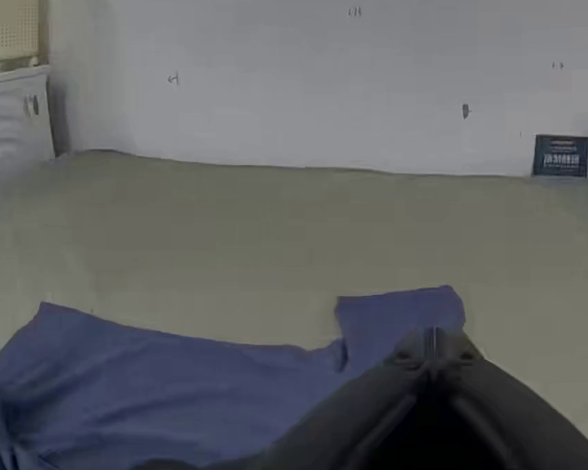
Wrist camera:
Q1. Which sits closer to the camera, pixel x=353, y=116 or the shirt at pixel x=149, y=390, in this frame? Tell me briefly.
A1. the shirt at pixel x=149, y=390

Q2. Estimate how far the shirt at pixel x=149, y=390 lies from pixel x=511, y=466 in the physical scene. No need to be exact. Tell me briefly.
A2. About 44 cm apart.

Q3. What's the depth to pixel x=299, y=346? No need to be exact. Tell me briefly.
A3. Approximately 48 cm.

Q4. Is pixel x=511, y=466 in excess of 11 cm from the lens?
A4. nope

